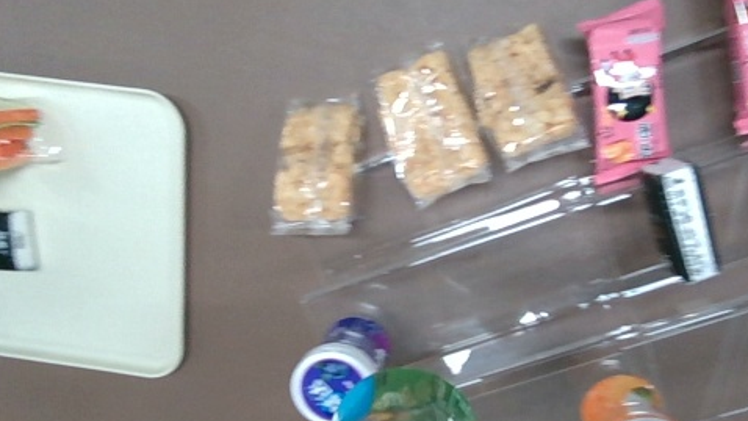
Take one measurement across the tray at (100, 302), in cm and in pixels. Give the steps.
Real size ~ 26.9 cm
Opposite edges: (57, 363), (59, 79)
Size in the image = sqrt((59 - 57)**2 + (363 - 79)**2) = 284 px
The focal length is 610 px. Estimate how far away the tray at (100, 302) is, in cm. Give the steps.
Distance from the camera = focal length * real size / size in the image = 610 * 26.9 / 284 = 57.8 cm
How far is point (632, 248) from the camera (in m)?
0.521
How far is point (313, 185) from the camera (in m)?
0.479
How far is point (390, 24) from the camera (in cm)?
49.3
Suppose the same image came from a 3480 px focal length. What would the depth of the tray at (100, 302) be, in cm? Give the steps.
Distance from the camera = focal length * real size / size in the image = 3480 * 26.9 / 284 = 329.6 cm
